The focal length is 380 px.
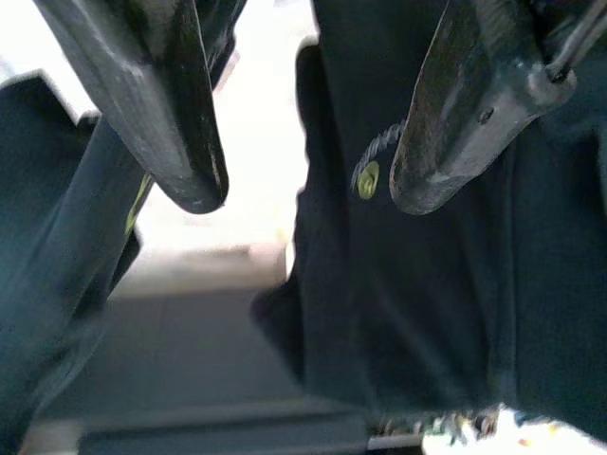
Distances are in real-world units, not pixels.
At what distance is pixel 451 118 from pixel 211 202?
0.185 feet

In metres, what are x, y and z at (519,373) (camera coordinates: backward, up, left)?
(-0.142, -0.055, -0.083)

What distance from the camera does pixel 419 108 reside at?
81mm

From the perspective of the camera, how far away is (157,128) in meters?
0.062

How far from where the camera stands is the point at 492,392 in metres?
0.151

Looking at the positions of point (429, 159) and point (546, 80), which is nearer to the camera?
point (546, 80)

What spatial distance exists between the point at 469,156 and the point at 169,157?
0.181ft

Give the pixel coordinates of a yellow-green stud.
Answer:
(368,177)

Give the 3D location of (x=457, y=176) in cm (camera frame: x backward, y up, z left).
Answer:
(-7.6, 1.1, -3.1)

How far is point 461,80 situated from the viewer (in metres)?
0.064

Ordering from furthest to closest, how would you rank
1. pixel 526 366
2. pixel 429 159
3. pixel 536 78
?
pixel 526 366
pixel 429 159
pixel 536 78

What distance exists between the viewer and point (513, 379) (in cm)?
14.3

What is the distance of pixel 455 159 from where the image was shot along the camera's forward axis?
0.071 m

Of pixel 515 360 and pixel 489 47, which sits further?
pixel 515 360

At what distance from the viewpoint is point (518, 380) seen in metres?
0.142

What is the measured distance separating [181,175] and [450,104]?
0.053 meters

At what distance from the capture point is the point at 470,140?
0.065m
